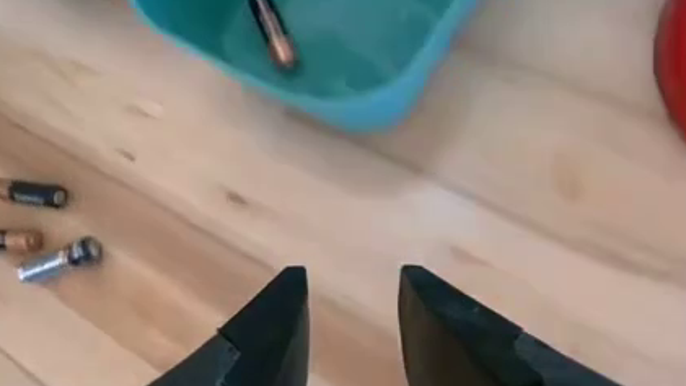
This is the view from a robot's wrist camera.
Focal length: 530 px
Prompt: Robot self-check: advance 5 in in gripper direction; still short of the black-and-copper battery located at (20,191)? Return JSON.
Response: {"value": true}

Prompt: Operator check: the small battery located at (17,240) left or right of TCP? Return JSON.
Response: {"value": "left"}

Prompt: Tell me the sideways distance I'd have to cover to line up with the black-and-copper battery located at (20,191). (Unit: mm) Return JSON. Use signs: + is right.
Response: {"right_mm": -178}

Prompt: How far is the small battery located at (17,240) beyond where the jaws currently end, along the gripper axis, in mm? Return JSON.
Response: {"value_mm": 188}

